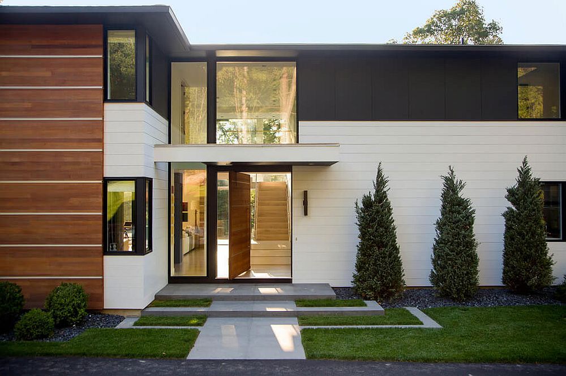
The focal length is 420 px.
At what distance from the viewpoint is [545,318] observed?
732cm

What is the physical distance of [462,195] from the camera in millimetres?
9250

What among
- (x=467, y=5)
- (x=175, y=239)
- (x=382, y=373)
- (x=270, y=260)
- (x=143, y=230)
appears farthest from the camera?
(x=467, y=5)

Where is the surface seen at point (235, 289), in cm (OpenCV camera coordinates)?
(-99, 211, 877)

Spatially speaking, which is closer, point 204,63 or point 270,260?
point 204,63

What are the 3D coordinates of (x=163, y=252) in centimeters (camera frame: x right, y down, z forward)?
(-254, 137, 902)

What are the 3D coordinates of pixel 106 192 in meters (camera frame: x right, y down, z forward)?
(-3.19, 0.08, 7.68)

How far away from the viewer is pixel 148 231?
7996 mm

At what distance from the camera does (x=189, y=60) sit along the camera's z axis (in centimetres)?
972

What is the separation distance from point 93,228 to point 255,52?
4.96 meters

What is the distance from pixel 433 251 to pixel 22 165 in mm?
8061

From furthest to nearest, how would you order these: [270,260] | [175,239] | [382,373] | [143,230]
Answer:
[270,260] > [175,239] > [143,230] > [382,373]

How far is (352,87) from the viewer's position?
9.55m

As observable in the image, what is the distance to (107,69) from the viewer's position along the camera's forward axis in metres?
7.76

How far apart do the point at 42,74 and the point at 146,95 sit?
6.07 ft

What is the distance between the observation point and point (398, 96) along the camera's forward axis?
9570 millimetres

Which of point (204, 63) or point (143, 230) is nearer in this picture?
point (143, 230)

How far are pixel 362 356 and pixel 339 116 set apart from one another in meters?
5.46

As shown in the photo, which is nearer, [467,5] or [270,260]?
[270,260]

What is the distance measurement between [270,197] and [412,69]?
729 centimetres

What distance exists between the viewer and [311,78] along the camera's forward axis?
957 centimetres

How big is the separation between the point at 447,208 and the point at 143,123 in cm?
611

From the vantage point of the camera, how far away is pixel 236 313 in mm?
7520
